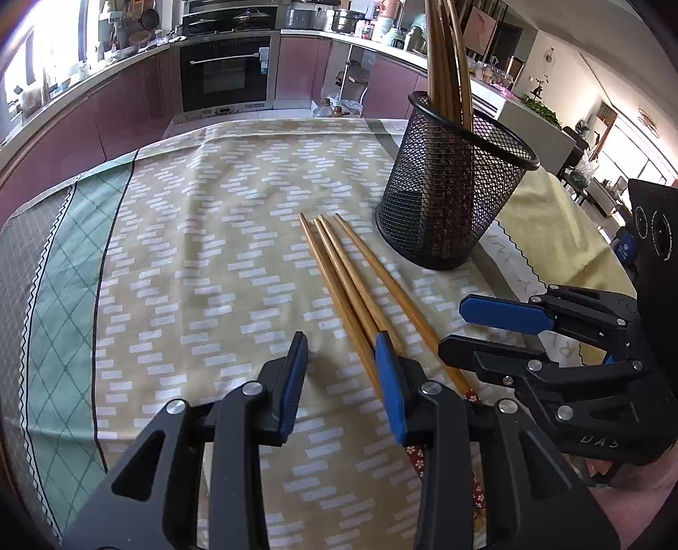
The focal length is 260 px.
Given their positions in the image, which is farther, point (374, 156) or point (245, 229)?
point (374, 156)

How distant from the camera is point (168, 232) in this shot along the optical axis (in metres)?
0.15

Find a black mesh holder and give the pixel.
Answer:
(454, 182)

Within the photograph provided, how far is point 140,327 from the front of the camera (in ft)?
0.37

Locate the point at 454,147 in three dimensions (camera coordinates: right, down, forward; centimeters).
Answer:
(5.6, -6.3, 11.0)

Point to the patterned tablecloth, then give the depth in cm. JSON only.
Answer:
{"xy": [204, 237], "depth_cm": 15.5}

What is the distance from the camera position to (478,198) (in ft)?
0.42

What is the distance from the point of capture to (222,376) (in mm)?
110

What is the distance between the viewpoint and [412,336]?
0.464 ft

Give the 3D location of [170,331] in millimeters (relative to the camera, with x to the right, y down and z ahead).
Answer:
(-91, 31, 116)

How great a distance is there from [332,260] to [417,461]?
4.94 inches

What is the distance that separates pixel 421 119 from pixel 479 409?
0.14 m

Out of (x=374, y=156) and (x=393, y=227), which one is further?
(x=374, y=156)

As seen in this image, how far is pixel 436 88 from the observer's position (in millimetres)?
130

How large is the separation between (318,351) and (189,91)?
2414 mm

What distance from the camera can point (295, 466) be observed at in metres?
0.09

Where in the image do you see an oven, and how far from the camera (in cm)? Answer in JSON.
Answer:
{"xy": [227, 76], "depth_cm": 153.3}

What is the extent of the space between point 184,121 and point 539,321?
2559mm

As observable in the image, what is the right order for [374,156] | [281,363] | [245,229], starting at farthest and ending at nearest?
[374,156]
[245,229]
[281,363]

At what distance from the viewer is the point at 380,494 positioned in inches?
3.49
